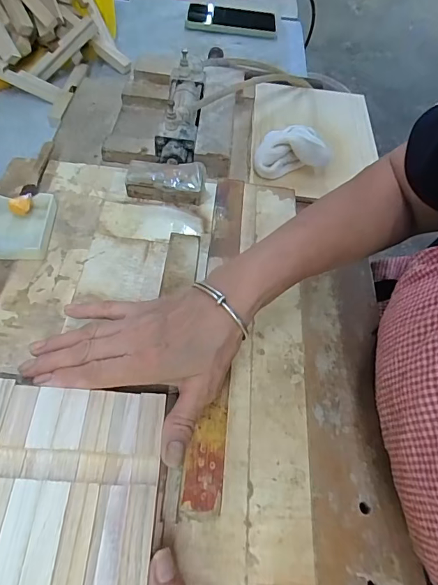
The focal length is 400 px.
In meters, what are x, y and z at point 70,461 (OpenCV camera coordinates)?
(-0.098, 0.110, 0.273)

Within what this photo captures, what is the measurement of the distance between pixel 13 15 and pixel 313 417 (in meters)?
0.646

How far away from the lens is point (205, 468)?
0.291 metres

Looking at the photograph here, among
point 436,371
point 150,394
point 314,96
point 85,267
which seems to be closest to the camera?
point 436,371

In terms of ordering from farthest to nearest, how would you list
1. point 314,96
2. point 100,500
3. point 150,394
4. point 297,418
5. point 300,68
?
point 300,68 > point 314,96 > point 297,418 > point 150,394 > point 100,500

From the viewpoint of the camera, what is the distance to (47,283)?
1.215 ft

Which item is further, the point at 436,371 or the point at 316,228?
the point at 316,228

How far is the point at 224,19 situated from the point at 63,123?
1.321 feet

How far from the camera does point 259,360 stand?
35.4cm

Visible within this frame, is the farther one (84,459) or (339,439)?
(339,439)

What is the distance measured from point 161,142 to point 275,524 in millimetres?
376

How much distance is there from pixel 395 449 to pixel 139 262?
10.15 inches

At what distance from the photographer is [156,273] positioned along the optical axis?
1.261 ft

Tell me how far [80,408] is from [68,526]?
0.069m

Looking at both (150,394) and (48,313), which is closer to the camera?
(150,394)

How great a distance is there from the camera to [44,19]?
21.46 inches

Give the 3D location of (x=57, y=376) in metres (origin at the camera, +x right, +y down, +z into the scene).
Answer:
(-0.115, 0.058, 0.290)

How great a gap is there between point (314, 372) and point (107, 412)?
0.191 m

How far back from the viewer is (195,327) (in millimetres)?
286

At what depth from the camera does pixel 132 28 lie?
673 mm

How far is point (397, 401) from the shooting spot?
0.854 feet

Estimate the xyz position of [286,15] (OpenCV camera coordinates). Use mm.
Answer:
(137, -568, 785)

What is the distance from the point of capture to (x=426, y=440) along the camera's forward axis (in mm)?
234
